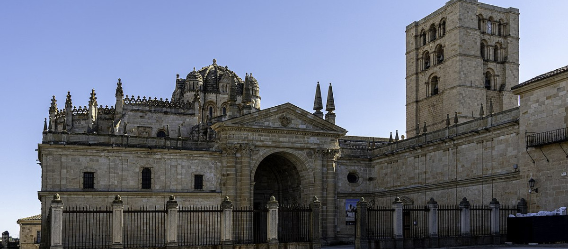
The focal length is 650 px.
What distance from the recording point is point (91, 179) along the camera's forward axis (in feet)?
129

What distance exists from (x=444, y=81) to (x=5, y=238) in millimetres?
42075

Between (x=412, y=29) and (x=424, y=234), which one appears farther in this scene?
(x=412, y=29)

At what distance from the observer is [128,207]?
4044cm

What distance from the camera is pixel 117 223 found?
87.4 feet

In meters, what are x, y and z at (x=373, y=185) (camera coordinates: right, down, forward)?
(6.44, 4.38, 46.81)

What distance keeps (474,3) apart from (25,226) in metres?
52.5

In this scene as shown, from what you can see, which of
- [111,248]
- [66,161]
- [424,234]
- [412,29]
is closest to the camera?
[111,248]

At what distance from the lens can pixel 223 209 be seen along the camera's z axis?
28.5 m

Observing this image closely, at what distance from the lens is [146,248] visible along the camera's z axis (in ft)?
87.7

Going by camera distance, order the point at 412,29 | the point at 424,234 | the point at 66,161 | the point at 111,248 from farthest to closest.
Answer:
1. the point at 412,29
2. the point at 66,161
3. the point at 424,234
4. the point at 111,248

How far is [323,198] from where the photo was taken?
44.2m

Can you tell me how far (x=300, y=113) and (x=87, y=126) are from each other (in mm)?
20035

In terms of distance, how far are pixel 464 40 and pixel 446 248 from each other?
30.4m

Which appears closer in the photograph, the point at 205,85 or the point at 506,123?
the point at 506,123

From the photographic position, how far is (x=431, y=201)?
31.3 metres

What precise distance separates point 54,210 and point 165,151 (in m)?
16.1

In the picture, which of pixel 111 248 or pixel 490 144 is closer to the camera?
pixel 111 248

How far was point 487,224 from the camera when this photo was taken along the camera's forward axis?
32.6 meters

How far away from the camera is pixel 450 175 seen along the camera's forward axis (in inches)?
1508

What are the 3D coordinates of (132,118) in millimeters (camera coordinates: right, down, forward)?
(-12911, -483, 55156)

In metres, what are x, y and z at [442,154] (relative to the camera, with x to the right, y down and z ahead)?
(9.57, 1.80, 39.19)

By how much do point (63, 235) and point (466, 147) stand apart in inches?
949
